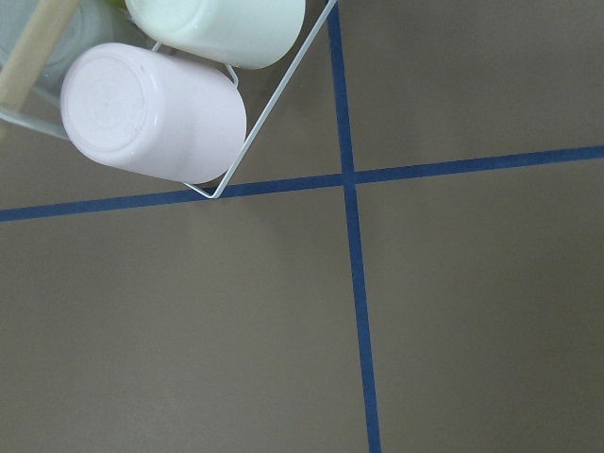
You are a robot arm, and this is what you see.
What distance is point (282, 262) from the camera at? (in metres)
Approximately 0.365 meters
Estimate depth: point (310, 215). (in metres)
Approximately 0.362 meters
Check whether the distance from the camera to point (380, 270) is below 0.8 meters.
Yes
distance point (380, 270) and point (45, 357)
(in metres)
Approximately 0.303 meters
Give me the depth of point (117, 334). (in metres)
Approximately 0.381 meters
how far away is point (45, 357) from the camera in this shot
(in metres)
Approximately 0.387 meters
